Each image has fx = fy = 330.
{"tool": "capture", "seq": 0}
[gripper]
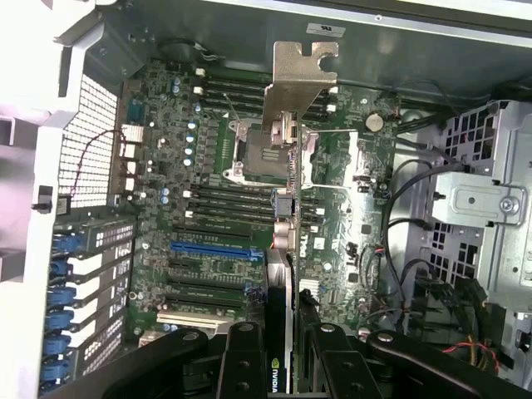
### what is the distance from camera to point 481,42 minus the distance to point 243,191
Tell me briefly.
Roughly -137 millimetres.

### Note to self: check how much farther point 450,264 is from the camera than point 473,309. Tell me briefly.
Close to 47 millimetres.

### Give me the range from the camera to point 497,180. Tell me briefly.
305 millimetres or so.

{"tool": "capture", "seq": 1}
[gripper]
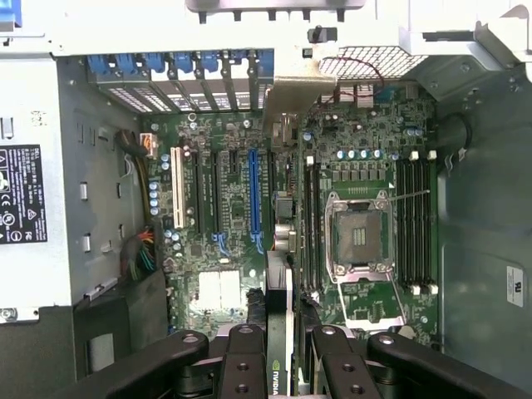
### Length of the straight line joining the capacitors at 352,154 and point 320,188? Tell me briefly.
Estimated: 50 millimetres.

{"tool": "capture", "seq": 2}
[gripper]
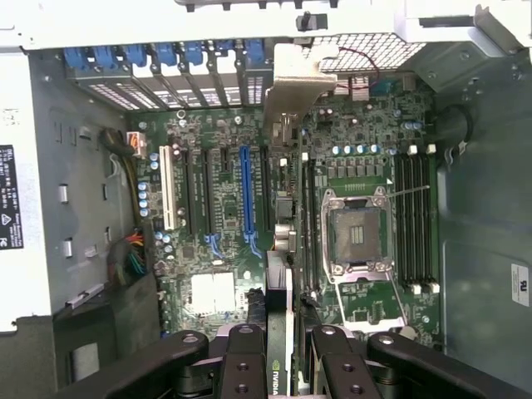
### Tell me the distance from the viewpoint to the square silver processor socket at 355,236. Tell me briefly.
352 millimetres or so.

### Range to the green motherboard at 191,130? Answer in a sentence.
It's roughly 344 millimetres from the lens.

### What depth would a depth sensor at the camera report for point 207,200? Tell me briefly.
Somewhere near 346 millimetres.

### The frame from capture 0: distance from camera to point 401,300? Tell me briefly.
Looks like 364 millimetres.

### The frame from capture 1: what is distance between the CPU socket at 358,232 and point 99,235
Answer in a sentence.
My estimate is 259 millimetres.

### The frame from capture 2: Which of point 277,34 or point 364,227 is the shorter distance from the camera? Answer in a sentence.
Point 277,34 is closer to the camera.

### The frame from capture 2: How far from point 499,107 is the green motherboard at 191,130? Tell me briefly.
About 278 millimetres apart.

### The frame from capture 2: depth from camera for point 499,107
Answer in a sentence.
I'd say 254 millimetres.

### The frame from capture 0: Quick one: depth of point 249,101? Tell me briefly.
369 millimetres.

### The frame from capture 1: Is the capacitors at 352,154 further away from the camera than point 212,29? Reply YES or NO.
YES

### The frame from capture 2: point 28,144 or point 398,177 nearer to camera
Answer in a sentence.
It's point 28,144.

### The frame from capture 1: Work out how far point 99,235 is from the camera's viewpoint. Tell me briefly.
Close to 260 millimetres.

